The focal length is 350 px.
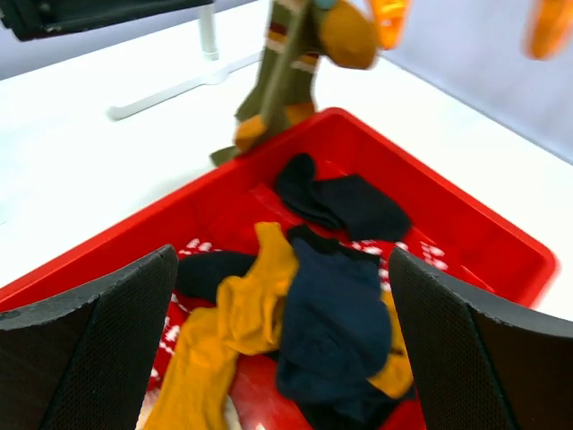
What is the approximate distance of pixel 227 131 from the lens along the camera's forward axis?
0.505 metres

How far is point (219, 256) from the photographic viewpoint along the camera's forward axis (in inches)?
12.57

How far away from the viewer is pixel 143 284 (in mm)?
115

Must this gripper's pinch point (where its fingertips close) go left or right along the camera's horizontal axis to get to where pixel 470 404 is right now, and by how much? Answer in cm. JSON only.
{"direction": "right", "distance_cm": 4.7}

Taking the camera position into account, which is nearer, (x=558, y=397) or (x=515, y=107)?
(x=558, y=397)

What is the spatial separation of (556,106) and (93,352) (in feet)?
2.105

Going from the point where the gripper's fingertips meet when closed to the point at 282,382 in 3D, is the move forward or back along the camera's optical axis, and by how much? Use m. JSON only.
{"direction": "forward", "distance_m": 0.122}

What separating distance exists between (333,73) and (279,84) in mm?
343

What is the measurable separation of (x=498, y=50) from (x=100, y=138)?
598mm

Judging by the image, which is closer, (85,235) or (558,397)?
(558,397)

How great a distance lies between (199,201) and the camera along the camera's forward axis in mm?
347

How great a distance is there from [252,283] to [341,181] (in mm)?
217

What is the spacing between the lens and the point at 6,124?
489 mm

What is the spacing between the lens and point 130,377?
0.106 metres

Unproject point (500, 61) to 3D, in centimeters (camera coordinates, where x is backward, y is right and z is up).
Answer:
(-53.2, 32.7, 23.5)

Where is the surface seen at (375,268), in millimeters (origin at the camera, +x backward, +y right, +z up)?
(-319, 80, -49)

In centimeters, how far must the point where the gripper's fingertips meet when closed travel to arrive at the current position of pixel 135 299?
6.1

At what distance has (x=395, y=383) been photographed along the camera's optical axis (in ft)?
0.875

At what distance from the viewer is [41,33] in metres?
0.150

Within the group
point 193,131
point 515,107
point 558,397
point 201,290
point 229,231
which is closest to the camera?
point 558,397

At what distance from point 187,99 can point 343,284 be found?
16.07 inches

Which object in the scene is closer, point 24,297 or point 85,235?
point 24,297

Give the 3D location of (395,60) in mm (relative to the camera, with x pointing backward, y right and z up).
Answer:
(-659, 203, 291)

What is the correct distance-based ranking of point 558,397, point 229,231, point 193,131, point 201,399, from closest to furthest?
point 558,397 → point 201,399 → point 229,231 → point 193,131

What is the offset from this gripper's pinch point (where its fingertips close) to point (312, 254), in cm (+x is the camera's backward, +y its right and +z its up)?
(-13.5, 2.3, -1.5)

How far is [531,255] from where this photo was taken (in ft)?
1.053

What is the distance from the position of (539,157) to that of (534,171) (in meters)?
0.036
